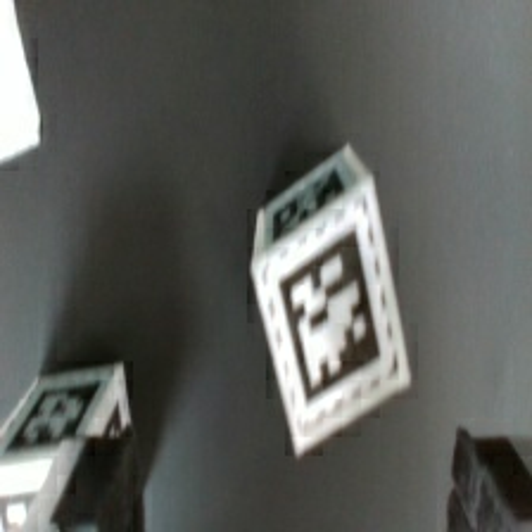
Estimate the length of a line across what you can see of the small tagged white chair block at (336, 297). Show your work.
Real size ≈ 3.2 cm
Edge pixels: (262, 312), (392, 286)
Apparent size = sqrt((392 - 262)^2 + (312 - 286)^2) = 133 px
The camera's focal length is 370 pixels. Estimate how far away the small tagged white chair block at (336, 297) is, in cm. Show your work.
Depth = focal length * real size / apparent size = 370 * 3.2 / 133 = 8.9 cm
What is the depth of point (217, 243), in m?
0.120
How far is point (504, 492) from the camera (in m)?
0.070
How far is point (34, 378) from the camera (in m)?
0.129
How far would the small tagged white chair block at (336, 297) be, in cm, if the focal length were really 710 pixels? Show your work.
Depth = focal length * real size / apparent size = 710 * 3.2 / 133 = 17.1 cm
